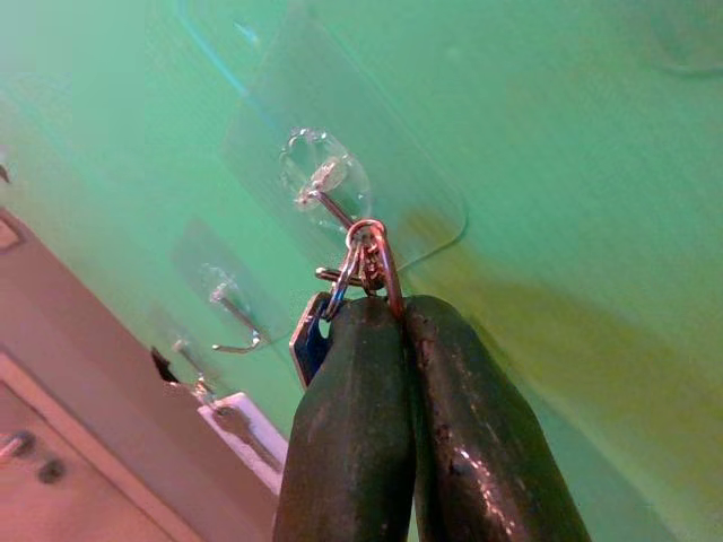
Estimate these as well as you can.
**Next, the distance between pixel <563, 178> and the hook @ <323, 198>. Say it as you would aloud.**
Six centimetres

**whats closer to the camera pixel <443, 264> or pixel <485, 130>**
Pixel <485, 130>

**Depth of the hook @ <323, 198> from the viewer? Say it as you would aloud.**
Eleven centimetres

**Need depth of pixel <575, 317> from the camera. Say it as you would aloud.**
Nine centimetres

**What's the depth to pixel <411, 155>? Say it as you would aloud.**
Nine centimetres

